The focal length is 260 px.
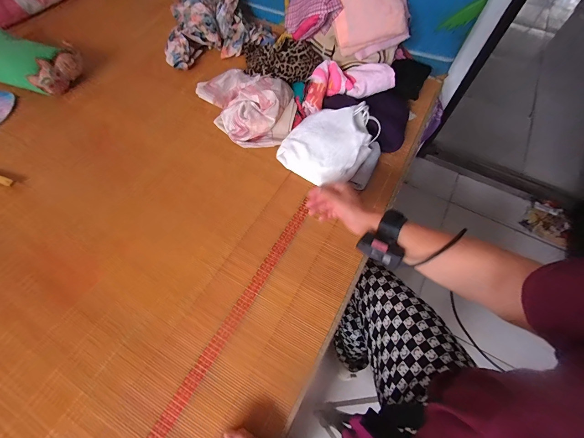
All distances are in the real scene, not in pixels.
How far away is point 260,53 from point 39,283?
0.819m

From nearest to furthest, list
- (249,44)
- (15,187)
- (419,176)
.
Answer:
(15,187) → (249,44) → (419,176)

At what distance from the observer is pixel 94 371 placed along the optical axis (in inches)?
17.46

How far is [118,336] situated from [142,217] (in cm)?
23.8

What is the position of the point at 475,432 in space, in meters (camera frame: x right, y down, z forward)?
(0.154, 0.180, 0.220)

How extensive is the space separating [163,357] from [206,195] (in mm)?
329

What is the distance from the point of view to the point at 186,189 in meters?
0.601

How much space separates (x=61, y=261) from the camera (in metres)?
0.536

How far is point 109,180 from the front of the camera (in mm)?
608

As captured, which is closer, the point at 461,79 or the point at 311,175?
the point at 311,175

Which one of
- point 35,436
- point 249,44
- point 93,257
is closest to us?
point 35,436

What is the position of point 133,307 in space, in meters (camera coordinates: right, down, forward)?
(-0.300, 0.168, 0.495)

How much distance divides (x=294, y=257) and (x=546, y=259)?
1.417m

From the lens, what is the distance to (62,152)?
0.664m

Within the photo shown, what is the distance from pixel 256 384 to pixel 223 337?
0.095 m

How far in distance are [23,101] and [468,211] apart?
1827mm

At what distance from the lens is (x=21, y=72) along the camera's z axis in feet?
2.610

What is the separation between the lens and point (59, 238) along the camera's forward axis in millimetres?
560

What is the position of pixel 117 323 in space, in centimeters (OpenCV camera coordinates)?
(-32.0, 19.2, 48.0)

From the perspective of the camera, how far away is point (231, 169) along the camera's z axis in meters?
0.637

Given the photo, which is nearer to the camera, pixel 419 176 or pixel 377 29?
pixel 377 29

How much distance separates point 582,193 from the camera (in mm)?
1341

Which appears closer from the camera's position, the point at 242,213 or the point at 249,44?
the point at 242,213
